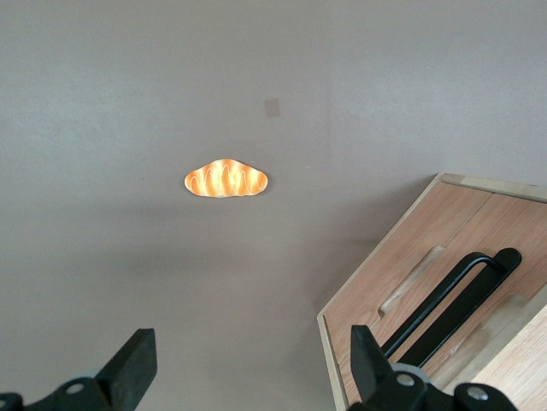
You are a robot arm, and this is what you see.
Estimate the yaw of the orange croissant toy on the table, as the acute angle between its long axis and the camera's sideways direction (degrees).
0°
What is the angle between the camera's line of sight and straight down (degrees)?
9°
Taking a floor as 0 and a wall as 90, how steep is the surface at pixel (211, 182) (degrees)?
0°
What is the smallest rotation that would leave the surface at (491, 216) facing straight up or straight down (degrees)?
89°
